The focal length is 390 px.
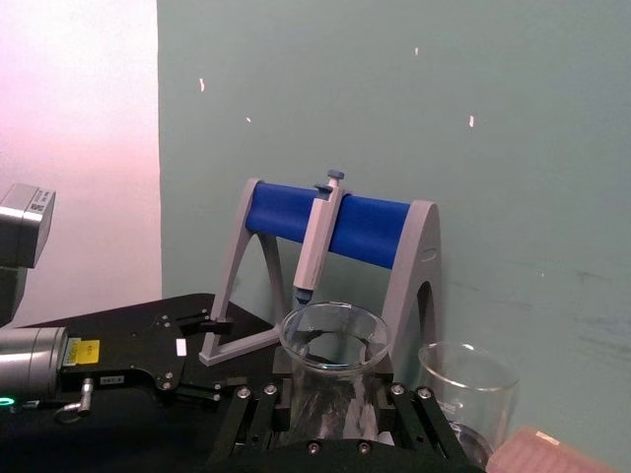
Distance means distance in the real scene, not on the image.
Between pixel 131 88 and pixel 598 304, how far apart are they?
0.987 meters

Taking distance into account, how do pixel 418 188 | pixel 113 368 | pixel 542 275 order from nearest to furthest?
pixel 113 368
pixel 542 275
pixel 418 188

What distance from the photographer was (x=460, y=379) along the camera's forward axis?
41.8 centimetres

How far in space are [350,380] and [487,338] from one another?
1.154 ft

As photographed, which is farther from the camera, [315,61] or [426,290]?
[315,61]

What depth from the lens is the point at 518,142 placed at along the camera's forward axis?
389 millimetres

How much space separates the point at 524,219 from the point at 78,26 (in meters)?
0.953

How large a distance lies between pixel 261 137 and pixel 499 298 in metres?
0.467

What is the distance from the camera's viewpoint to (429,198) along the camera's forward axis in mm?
468

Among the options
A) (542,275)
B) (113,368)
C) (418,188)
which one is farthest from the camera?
(418,188)

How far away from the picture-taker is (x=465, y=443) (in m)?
0.357

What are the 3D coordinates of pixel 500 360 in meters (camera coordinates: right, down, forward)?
(0.193, 0.128, 0.397)

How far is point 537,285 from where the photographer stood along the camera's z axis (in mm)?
389

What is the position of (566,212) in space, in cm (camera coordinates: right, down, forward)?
(24.0, -2.3, 36.4)

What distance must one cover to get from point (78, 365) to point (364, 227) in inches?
11.42

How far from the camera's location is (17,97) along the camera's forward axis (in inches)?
31.64

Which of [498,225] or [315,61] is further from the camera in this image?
[315,61]

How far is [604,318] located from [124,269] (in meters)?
1.001

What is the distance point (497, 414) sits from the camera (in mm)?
353

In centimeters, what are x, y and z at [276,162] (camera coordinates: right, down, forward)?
(-6.3, -12.8, 66.7)

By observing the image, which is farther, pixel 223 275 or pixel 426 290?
pixel 223 275

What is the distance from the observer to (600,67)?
0.335 metres

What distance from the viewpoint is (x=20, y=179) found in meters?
0.839
